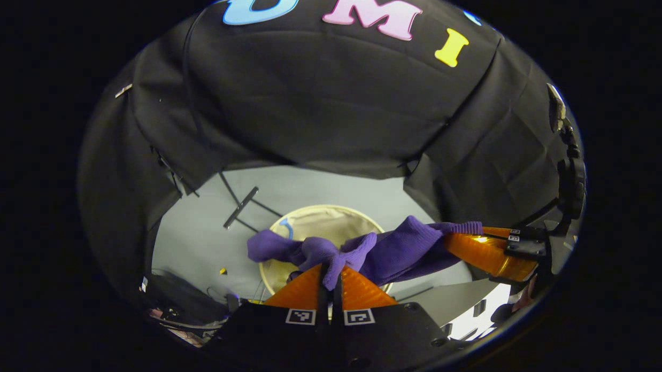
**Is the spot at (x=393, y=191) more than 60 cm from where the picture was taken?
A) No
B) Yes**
B

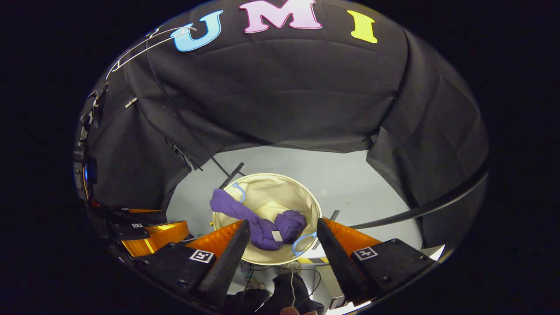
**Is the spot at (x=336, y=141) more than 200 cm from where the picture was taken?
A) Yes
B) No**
B

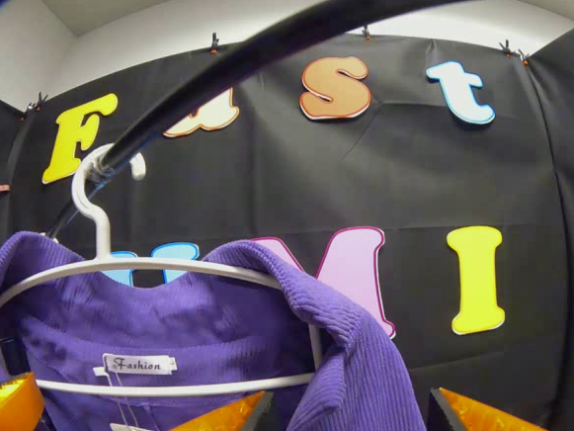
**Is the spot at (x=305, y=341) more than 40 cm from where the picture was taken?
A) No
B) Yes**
A

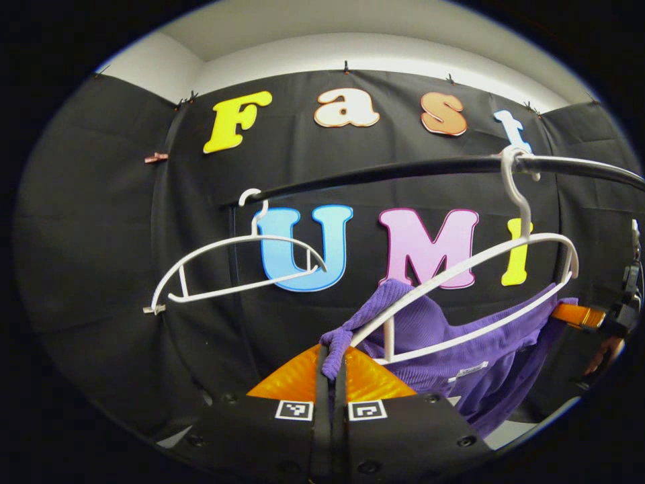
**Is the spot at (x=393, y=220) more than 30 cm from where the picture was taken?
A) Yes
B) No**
A

